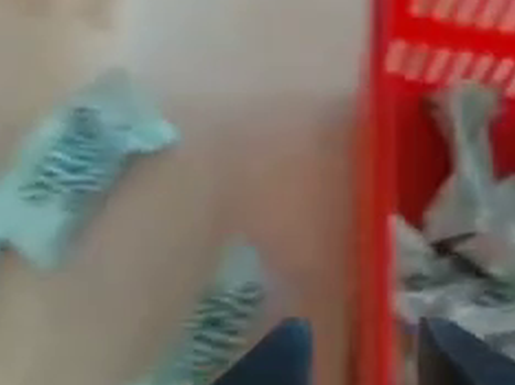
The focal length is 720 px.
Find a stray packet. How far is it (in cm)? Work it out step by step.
Pixel: (36, 205)
Opposite edges: (35, 132), (101, 196)
Span in pixels = sqrt((101 - 35)^2 + (196 - 132)^2) = 92 px
Actual span ≈ 2.4 cm
Distance from the camera = focal length * actual span / span in pixels = 720 * 2.4 / 92 = 18.8 cm
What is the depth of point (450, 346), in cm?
9.5
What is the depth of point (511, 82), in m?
0.227
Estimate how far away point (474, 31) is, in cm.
21.2
